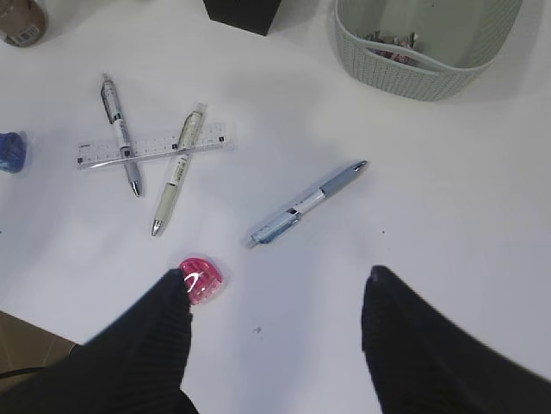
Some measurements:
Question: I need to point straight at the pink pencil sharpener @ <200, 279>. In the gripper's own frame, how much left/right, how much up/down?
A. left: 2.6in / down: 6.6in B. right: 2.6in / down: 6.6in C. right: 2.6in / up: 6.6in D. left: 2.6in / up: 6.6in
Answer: A.

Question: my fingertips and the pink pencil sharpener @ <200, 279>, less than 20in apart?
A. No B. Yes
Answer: B.

